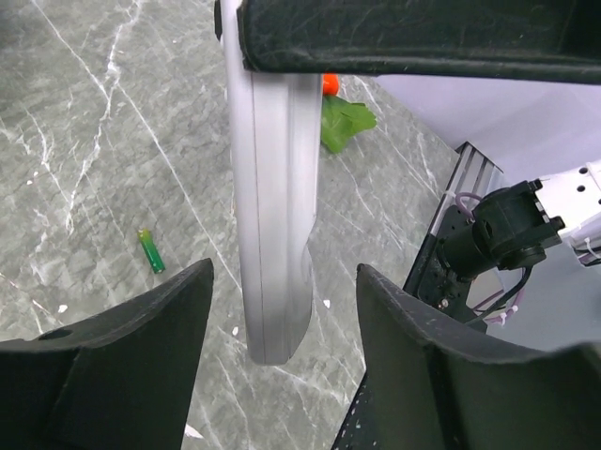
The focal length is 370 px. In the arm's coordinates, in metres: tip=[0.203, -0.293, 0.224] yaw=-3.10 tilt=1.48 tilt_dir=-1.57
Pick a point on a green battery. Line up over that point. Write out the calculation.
Green battery: at (145, 236)
Going straight down, the gripper lands at: (284, 270)
Offset right in the picture: about -0.062 m
Offset up in the picture: about 0.110 m
Picture right, in the arm's axes = (cos(yaw), sin(yaw)) = (cos(-3.10), sin(-3.10)) = (-0.999, -0.042)
Picture up, in the arm's axes = (-sin(yaw), cos(yaw)) = (0.042, -0.999)
Move = offset right * picture right + offset up * picture up = -0.062 * (-0.999, -0.042) + 0.110 * (0.042, -0.999) = (0.067, -0.107) m
New position = tip + move = (0.203, -0.293) + (0.067, -0.107) = (0.270, -0.400) m
Distance to move = sqrt(0.067^2 + (-0.107)^2) = 0.126 m
Lined up to begin with (within 0.02 m)? 0.126 >= 0.02, so no
